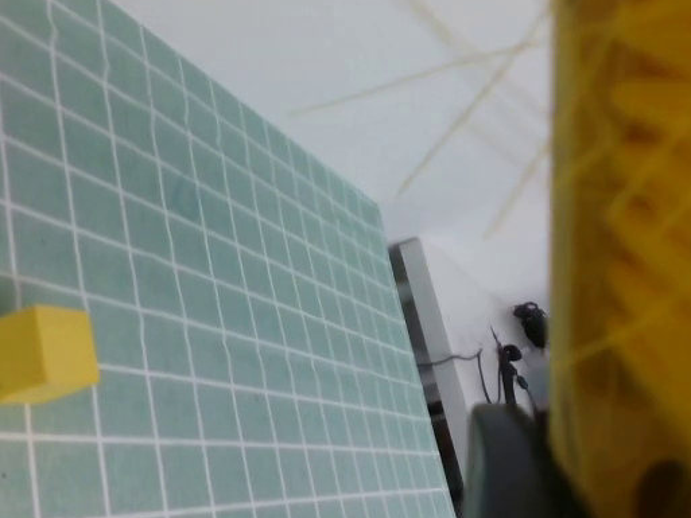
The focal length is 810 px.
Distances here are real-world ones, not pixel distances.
Straight-line distance, the spot at pixel column 337, row 141 to the spot at pixel column 453, row 182?
=> Around 17.6 centimetres
What's the range from the camera to the spot at pixel column 353, row 180?
=> Around 89.3 centimetres
From the camera, how far is the spot at pixel column 337, row 141?
=> Around 82.5 centimetres
If I'm looking through this camera, how far away is the spot at pixel column 486, row 510?
=> Around 8.3 centimetres
